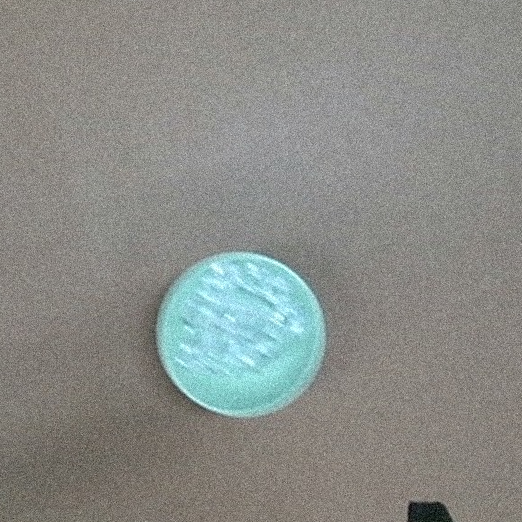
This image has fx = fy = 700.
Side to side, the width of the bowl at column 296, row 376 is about 14.0cm.
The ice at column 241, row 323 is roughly 10.7cm across.
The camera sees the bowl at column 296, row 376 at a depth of 59.3cm.
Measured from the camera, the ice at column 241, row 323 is 60.5cm away.
